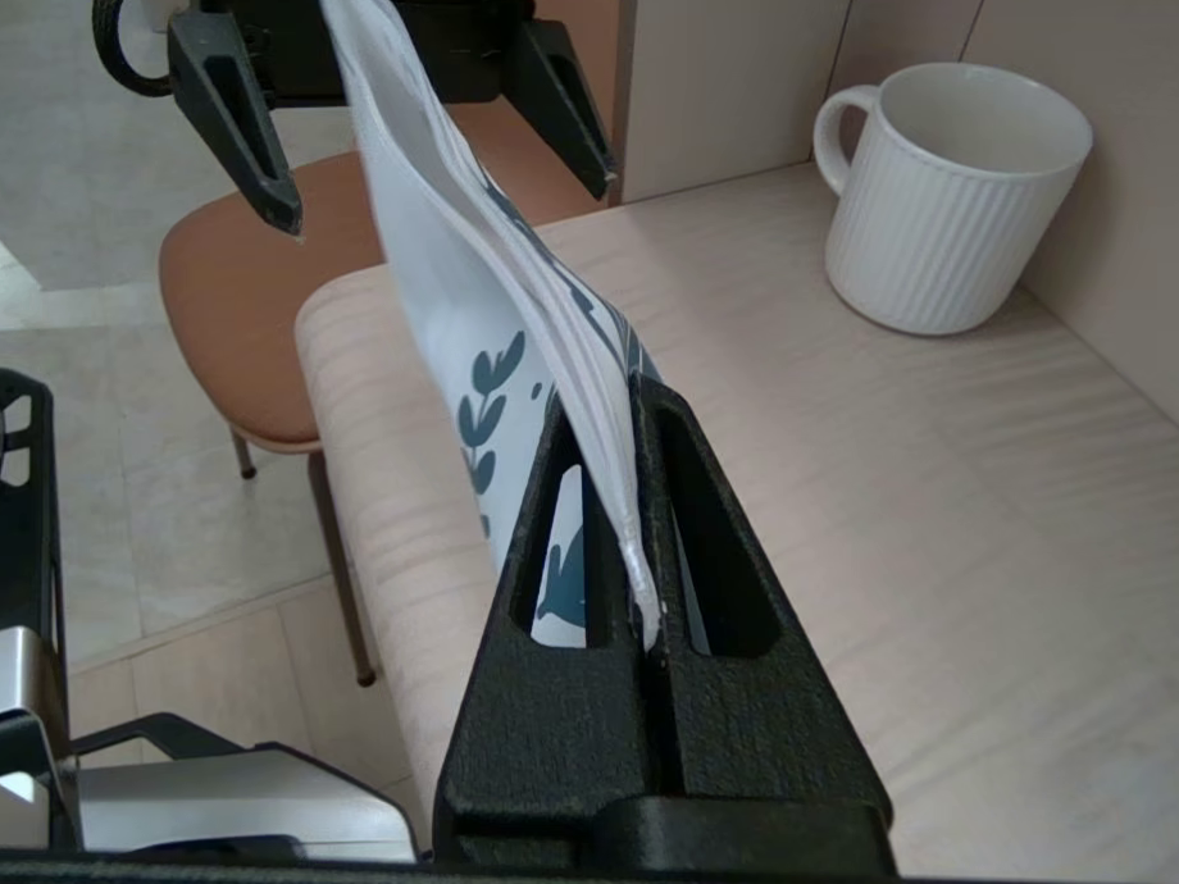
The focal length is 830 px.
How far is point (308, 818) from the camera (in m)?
0.760
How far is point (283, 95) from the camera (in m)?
0.276
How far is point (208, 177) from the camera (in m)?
1.987
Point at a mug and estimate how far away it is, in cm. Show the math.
Position in the image: (946, 199)
Endpoints: (852, 309), (994, 68)
Apparent size = √((994 − 852)² + (309 − 68)²) = 280 px
Physical size ≈ 12.8 cm
Distance from the camera = focal length × physical size ÷ apparent size = 830 × 12.8 ÷ 280 = 37.9 cm
